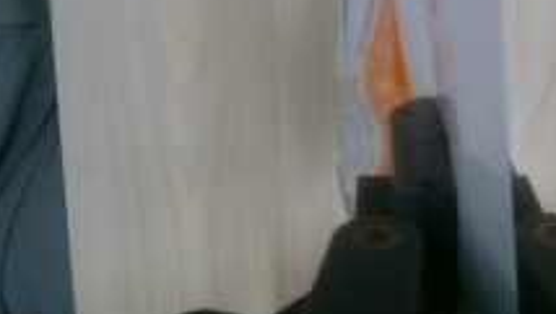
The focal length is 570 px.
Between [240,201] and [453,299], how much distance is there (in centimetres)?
23.3

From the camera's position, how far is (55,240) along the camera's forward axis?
0.390m

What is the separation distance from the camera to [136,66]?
0.993 feet

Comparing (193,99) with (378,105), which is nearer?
(378,105)

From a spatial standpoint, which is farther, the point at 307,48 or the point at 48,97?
the point at 48,97

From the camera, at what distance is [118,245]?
31.9 cm

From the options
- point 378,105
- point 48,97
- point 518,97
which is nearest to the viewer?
point 378,105

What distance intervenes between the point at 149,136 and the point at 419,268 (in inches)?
10.07

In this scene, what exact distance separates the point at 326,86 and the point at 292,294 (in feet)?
0.376

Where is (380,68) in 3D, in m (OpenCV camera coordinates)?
(0.029, -0.025, 0.159)

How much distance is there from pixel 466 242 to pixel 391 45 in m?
0.079

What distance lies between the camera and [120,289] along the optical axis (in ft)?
1.058

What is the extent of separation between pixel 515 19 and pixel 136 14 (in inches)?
7.88

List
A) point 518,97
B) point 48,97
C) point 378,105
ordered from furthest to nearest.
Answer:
point 48,97 → point 518,97 → point 378,105

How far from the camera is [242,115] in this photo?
304 millimetres

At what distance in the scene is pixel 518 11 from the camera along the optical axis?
286 mm

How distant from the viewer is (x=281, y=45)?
0.297m

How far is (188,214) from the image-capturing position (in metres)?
0.314

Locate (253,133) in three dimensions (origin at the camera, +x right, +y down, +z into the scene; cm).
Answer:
(-1.2, -1.3, 30.5)

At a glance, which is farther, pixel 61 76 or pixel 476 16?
pixel 61 76

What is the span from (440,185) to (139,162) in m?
0.248

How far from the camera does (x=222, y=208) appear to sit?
31.3 cm

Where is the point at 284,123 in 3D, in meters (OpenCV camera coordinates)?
(0.004, -0.018, 0.303)
